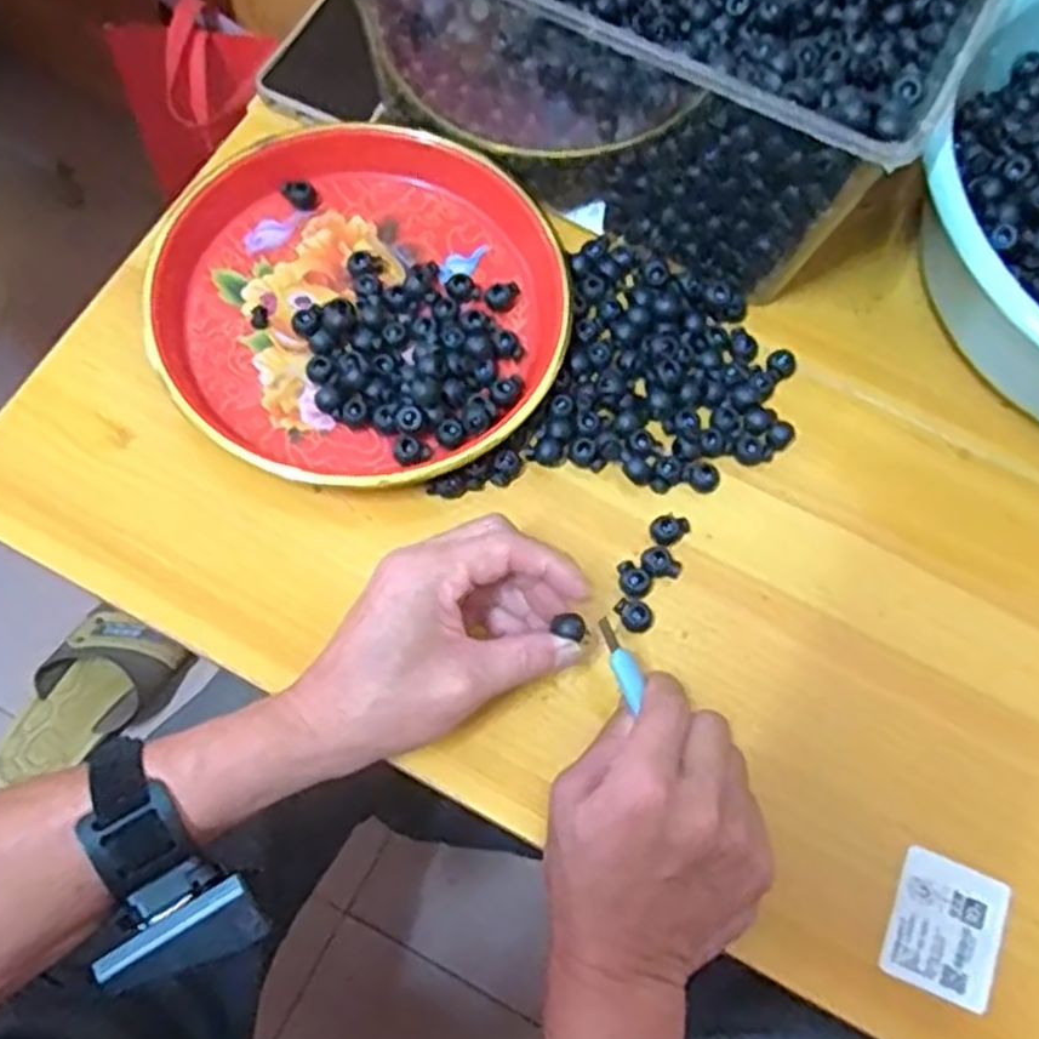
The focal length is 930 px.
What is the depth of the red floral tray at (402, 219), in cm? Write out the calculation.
Edge pixels: (144, 305), (571, 305)
Physical size ≈ 22.8 cm
Apparent size = 571 - 144 = 427 px
Distance from the camera = focal length · physical size / apparent size = 930 · 22.8 / 427 = 49.7 cm
